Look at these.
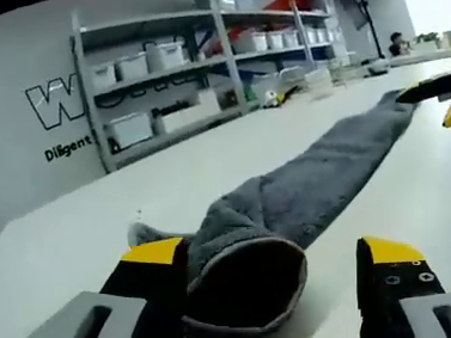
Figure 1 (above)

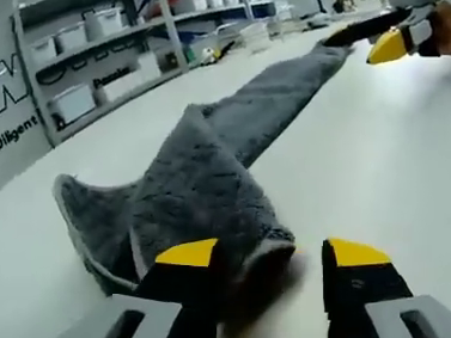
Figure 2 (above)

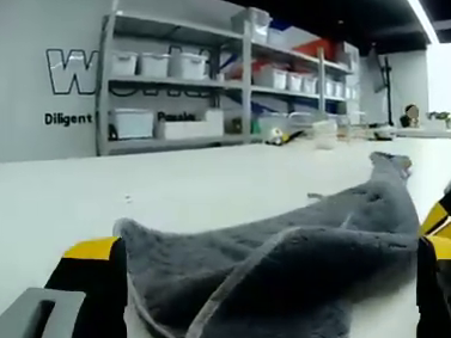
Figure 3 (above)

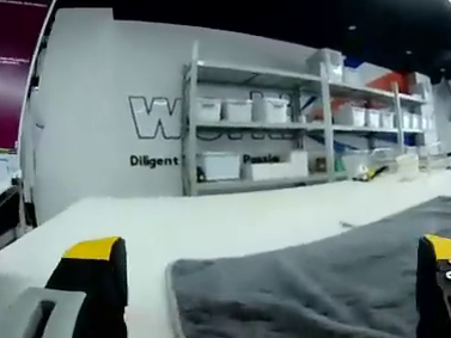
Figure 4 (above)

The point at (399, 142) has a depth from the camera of 3.13 meters.
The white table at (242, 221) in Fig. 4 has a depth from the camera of 0.62 meters.
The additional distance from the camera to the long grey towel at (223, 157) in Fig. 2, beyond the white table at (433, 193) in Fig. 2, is 0.08 meters.
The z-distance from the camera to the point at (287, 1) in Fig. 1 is 3.97 meters.
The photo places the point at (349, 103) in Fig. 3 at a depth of 4.67 meters.
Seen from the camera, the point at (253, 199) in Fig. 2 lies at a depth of 0.15 meters.
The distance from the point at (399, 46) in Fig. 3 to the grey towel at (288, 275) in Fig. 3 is 6.50 meters.
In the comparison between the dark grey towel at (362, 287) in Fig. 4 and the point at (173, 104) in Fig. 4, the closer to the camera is the dark grey towel at (362, 287) in Fig. 4.
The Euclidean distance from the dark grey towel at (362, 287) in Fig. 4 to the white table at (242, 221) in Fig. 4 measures 0.42 meters.
